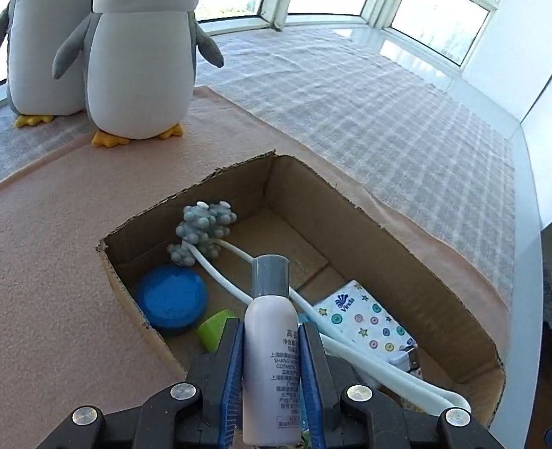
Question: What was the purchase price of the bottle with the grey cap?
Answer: The photo cannot show that.

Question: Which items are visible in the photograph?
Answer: A bottle, a cardboard box holding assorted items, two penguin figures, a black gripper and some windows are visible.

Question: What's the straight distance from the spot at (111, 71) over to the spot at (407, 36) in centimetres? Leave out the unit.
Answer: 138

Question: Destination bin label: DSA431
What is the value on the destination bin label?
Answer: DSA431

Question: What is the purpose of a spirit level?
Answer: A spirit level is used to check whether a surface is horizontal or vertical.

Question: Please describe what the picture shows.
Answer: A black gripper holds a white bottle with a grey cap above an open cardboard box of assorted items, with two grey and white penguin figures and windows in the background.

